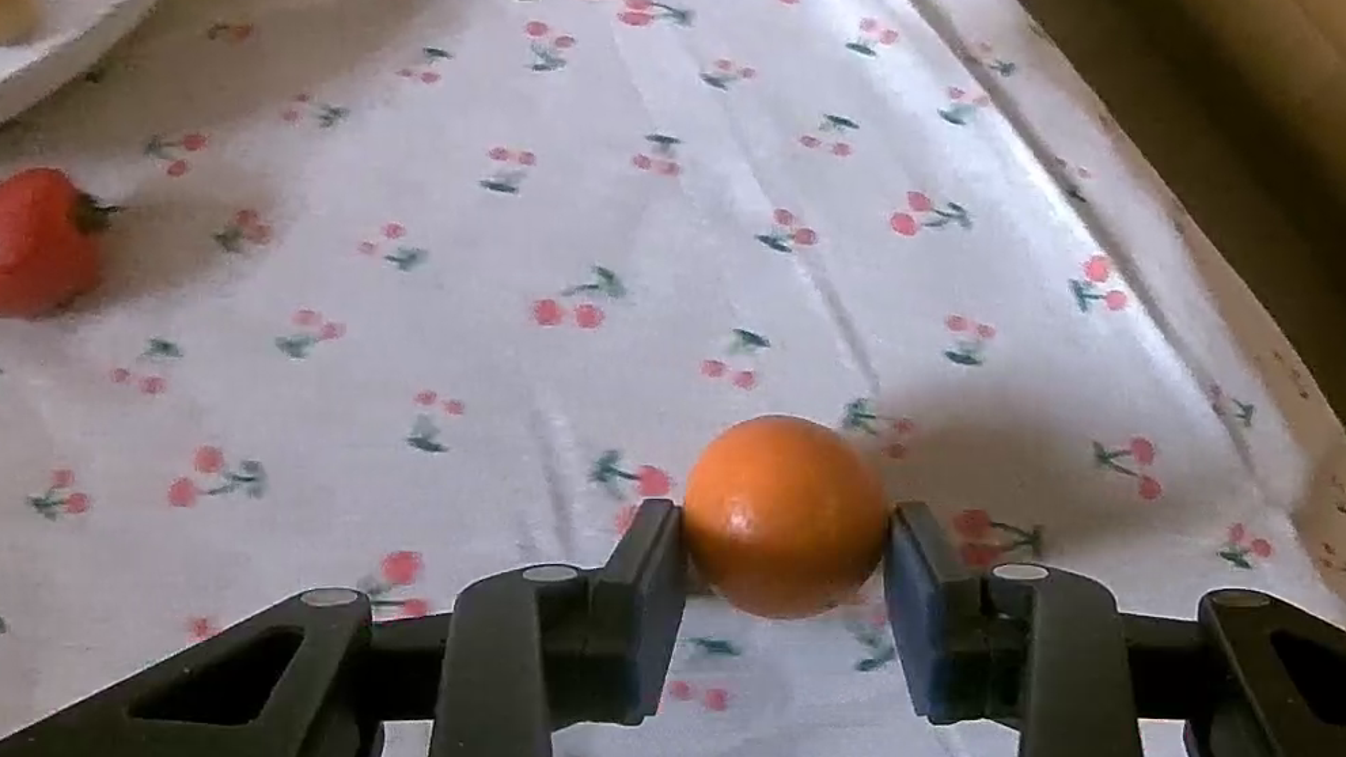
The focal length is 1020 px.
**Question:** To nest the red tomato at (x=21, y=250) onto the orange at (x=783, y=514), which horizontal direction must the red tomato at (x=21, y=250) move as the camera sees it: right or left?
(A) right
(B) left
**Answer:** A

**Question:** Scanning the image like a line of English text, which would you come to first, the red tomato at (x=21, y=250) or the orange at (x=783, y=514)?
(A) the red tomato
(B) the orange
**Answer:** A

